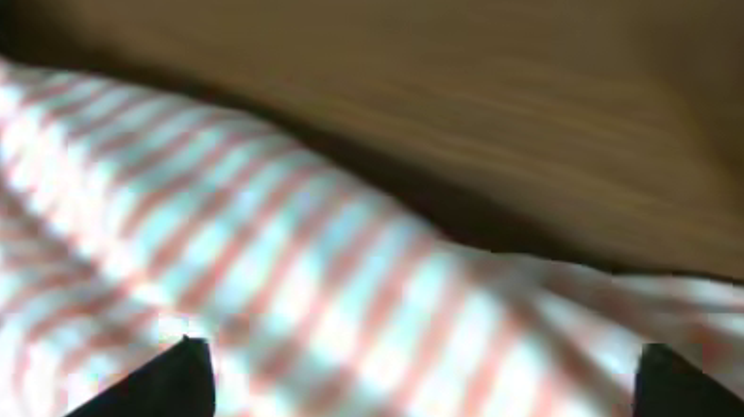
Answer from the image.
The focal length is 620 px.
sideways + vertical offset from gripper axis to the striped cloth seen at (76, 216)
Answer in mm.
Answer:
Shift 166 millimeters to the left and 69 millimeters down.
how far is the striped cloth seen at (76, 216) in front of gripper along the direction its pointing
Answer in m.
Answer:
0.180 meters from the fingertips.
